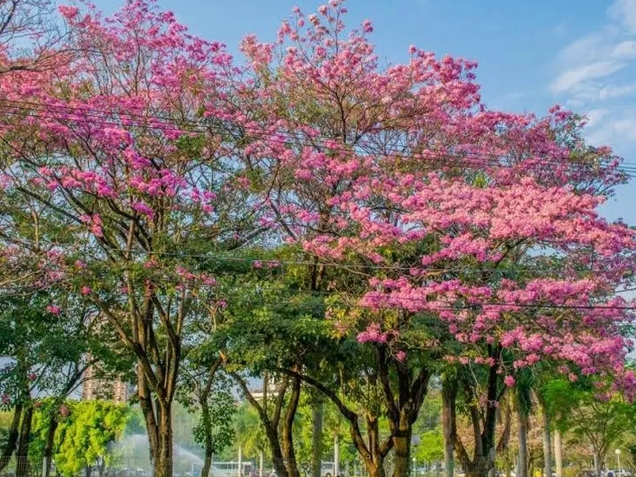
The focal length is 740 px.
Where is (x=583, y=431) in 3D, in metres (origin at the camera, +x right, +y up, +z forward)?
(12.62, -9.17, 34.70)

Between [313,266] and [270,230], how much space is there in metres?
1.42

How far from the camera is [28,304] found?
61.1ft

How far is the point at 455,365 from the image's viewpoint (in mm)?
17000

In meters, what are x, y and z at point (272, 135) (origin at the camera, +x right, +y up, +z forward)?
(-1.05, 2.40, 17.30)

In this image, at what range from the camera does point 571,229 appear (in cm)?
1480

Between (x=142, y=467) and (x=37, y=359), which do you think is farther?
(x=142, y=467)

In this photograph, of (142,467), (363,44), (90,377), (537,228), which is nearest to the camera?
(537,228)

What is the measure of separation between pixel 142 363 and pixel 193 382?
138 inches

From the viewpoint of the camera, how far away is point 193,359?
57.7 ft

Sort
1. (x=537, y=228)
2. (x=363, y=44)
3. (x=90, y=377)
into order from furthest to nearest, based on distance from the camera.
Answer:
(x=90, y=377) > (x=363, y=44) > (x=537, y=228)

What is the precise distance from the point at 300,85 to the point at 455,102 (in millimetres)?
3780

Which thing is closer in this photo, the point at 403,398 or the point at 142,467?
the point at 403,398

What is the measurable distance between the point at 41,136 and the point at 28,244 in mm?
3228

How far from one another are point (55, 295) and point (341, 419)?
2618cm

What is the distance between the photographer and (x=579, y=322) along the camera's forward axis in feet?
51.6

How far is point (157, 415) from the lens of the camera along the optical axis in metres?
18.6

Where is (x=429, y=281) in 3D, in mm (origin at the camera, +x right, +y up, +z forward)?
(2450, -936, 16147)

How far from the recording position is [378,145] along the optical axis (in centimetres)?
1838

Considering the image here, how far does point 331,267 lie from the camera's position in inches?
713

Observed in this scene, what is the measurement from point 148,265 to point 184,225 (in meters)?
1.86

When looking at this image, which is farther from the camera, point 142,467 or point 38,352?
point 142,467

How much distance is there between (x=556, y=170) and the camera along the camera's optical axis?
18.2m
